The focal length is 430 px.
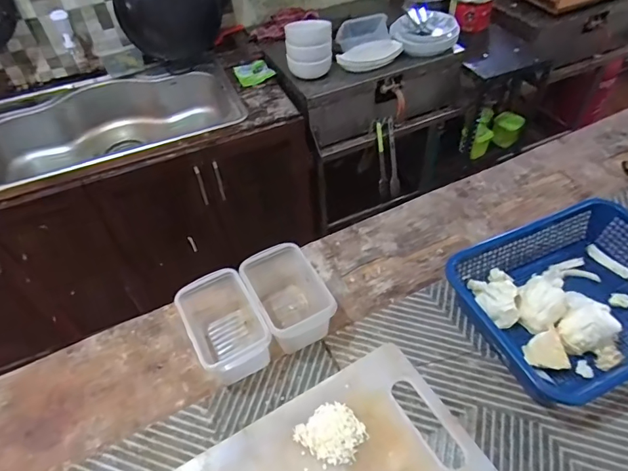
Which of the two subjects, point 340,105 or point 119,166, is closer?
point 119,166

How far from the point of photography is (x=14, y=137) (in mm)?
1422

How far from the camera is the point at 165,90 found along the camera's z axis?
1.56 metres

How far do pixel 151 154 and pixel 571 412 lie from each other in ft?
3.72

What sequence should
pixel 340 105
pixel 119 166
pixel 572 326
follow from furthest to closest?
1. pixel 340 105
2. pixel 119 166
3. pixel 572 326

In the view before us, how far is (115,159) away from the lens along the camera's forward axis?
1.18 meters

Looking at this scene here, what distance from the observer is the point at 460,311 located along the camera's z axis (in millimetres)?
710

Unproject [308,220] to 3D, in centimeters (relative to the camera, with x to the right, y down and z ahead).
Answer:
(-2.3, -5.5, 161.1)

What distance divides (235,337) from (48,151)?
4.128 feet

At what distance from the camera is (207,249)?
4.960ft

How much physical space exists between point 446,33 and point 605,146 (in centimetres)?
67.0

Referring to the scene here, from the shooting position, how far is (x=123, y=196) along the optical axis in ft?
4.25

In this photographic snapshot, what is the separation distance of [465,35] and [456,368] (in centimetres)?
136.7

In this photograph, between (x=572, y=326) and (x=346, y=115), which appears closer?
(x=572, y=326)

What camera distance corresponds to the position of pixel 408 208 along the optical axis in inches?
34.56

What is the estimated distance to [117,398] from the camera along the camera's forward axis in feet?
2.19

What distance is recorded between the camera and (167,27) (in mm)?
1375

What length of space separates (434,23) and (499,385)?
1.20 metres

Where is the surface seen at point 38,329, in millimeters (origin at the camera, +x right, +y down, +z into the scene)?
(-954, 326, 1487)

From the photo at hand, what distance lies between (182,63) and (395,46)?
2.397 feet

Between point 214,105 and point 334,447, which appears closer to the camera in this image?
point 334,447

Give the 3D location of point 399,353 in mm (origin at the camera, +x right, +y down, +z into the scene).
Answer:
(132, 183, 672)

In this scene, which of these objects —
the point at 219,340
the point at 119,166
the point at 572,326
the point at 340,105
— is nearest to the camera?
the point at 572,326
